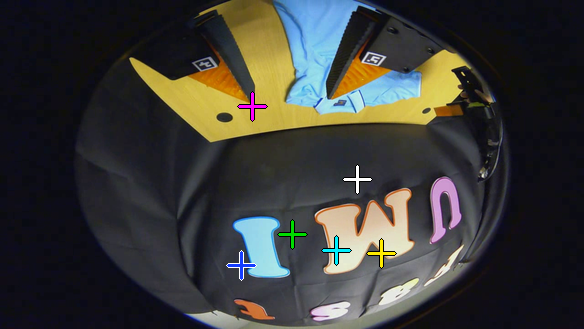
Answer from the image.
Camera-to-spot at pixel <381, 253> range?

34.3 centimetres.

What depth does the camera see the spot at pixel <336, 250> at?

38.2 centimetres.

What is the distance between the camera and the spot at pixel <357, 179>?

45.0 centimetres.

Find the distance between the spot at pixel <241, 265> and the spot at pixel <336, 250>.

36.7 centimetres.

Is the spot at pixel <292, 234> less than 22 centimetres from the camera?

No.

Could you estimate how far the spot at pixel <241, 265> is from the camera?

39.7 centimetres.

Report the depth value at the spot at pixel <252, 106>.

39.9 centimetres.

